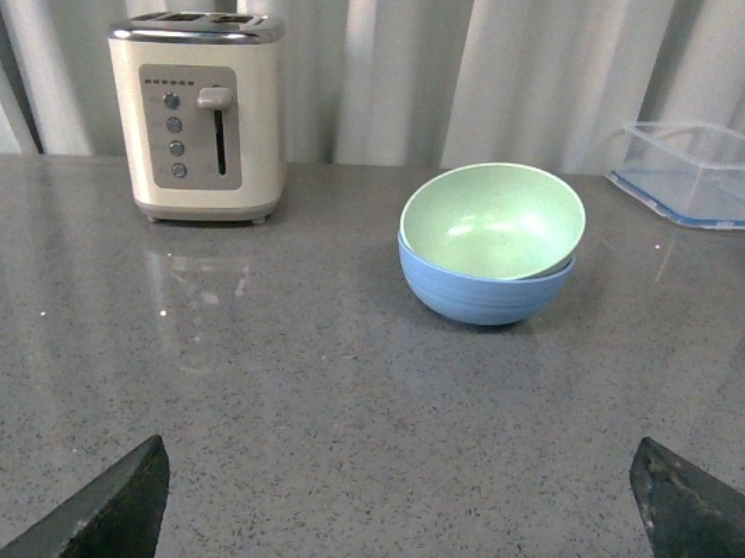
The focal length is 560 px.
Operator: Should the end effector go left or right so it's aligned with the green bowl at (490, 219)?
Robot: right
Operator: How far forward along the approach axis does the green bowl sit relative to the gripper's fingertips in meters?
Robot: 0.369 metres
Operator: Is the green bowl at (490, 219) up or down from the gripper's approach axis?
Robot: down
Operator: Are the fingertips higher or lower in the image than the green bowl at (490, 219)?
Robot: lower
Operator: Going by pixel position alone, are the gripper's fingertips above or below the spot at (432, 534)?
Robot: above
